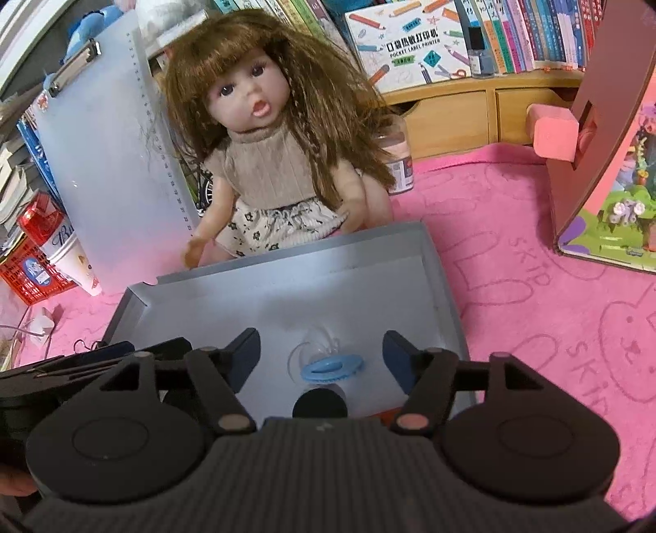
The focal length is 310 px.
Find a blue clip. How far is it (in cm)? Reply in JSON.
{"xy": [331, 369], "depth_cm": 18.5}
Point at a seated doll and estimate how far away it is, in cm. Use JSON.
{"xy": [279, 115], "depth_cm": 22.9}
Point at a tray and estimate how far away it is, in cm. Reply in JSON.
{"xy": [361, 285], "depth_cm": 23.1}
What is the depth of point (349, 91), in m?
0.23
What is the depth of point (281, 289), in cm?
25.0
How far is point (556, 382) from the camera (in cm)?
13.4
